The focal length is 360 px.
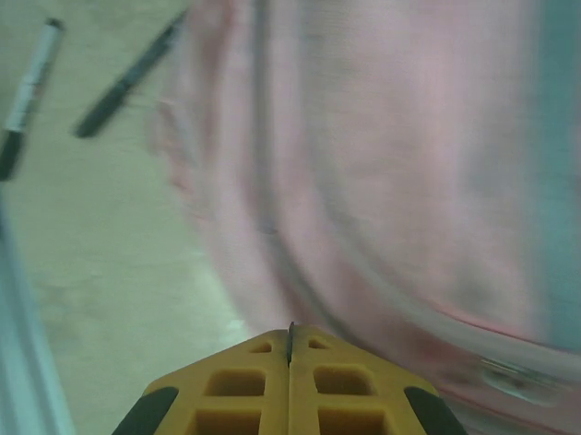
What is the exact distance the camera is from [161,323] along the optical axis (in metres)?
0.206

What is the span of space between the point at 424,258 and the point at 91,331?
199mm

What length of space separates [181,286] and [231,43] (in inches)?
6.18

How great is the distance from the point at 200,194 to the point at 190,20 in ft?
0.420

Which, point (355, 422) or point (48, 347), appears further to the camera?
point (48, 347)

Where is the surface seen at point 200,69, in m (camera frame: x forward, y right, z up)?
(0.236, -0.059, 0.097)

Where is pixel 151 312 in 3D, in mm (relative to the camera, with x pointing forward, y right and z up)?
(210, -81, -56)

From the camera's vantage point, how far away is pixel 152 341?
20.5 centimetres

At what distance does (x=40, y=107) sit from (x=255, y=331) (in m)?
0.257

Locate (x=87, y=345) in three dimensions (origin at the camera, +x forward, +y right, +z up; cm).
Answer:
(22.0, -12.5, -7.8)

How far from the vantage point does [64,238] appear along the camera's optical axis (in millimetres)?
246

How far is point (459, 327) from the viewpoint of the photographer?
0.148 m

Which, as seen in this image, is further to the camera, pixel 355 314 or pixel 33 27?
pixel 33 27

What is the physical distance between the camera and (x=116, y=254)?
0.228 meters

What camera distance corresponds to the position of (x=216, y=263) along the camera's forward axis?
20.3 cm

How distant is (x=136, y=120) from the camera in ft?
0.818

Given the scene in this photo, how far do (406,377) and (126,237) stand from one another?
0.674 feet

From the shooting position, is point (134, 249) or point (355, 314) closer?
point (355, 314)

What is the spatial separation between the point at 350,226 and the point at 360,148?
4.2 centimetres

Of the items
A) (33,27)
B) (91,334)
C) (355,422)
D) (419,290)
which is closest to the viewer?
(355,422)

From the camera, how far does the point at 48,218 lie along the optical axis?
0.839 feet

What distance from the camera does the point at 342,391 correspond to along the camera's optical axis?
0.074 meters

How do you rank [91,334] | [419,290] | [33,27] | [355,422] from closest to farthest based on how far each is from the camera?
[355,422] → [419,290] → [91,334] → [33,27]
